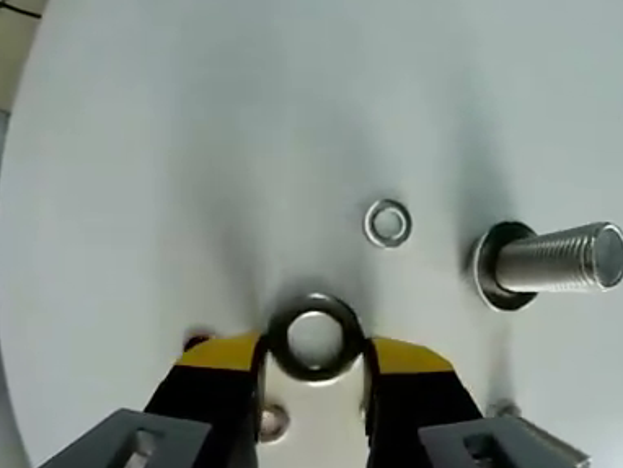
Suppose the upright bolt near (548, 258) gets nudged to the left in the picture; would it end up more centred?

yes

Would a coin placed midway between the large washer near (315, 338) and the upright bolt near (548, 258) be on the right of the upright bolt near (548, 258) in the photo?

no

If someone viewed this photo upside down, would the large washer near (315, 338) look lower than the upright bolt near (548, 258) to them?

no

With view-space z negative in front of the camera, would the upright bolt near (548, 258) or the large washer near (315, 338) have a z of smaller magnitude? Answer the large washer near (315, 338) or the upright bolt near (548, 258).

the upright bolt

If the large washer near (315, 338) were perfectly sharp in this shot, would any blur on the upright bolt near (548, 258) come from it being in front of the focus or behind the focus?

in front of the focus

